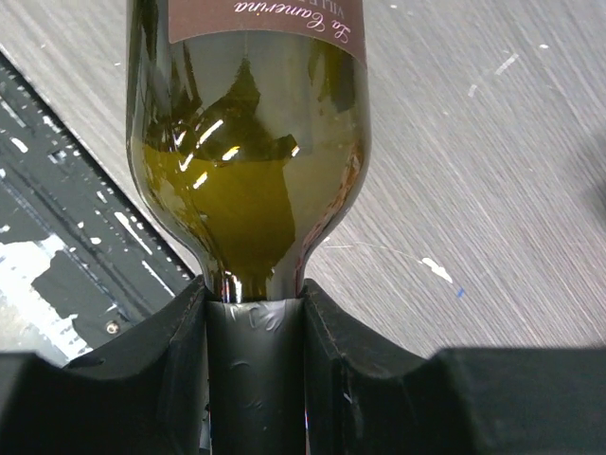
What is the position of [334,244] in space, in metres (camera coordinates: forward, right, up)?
(0.314, 0.023, -0.013)

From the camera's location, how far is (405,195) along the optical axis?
12.10 inches

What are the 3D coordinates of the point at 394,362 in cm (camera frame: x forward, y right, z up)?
(7.3, 1.6, -2.4)

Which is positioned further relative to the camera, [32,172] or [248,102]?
[32,172]

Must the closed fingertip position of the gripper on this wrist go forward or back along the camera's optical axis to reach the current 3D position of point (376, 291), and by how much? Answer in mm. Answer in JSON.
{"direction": "forward", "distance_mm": 177}

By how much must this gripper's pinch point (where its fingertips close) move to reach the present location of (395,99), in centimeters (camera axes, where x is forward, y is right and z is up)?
(14.2, 8.1, 10.8)

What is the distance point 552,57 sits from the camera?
289mm

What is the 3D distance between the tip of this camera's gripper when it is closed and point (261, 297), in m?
0.039

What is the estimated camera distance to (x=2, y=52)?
0.874ft

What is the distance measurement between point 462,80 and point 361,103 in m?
0.208

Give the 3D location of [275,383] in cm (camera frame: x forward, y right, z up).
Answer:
(10.7, -0.8, -4.1)

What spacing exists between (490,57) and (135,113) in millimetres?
260

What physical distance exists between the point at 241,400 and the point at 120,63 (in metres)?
0.257

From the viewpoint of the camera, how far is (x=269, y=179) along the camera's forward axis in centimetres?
10.0

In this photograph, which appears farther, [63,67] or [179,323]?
[63,67]

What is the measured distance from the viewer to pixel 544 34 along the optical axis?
0.285m

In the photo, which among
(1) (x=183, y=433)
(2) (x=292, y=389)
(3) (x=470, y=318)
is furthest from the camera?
(3) (x=470, y=318)

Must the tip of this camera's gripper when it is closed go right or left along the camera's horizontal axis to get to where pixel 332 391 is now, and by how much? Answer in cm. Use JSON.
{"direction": "right", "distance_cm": 2.4}

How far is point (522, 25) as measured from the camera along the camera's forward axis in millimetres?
283

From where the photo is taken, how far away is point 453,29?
11.06 inches

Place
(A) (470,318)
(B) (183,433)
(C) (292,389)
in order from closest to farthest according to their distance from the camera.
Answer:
(B) (183,433) → (C) (292,389) → (A) (470,318)

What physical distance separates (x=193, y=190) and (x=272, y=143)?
0.075 ft

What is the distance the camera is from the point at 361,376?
57mm

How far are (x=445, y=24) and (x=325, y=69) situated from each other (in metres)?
0.219

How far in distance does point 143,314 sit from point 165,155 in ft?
0.830

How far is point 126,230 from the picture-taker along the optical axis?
30.2 centimetres

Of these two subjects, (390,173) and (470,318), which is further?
(470,318)
